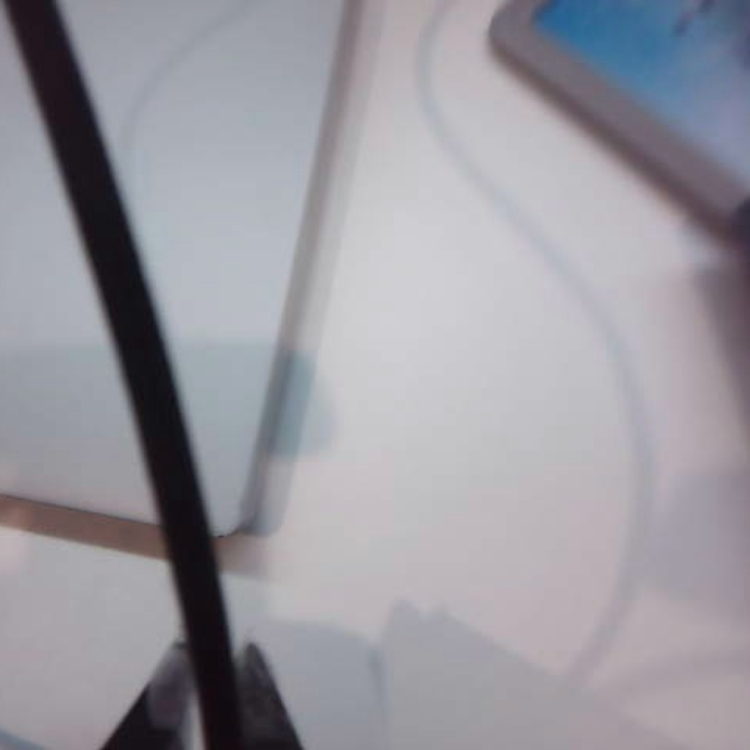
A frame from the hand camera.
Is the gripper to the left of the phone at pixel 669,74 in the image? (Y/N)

Y

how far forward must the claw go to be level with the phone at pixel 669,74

11.1 centimeters from the fingertips.

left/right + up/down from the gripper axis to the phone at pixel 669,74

It's 9.4 centimeters right and 5.5 centimeters up in the gripper's frame.

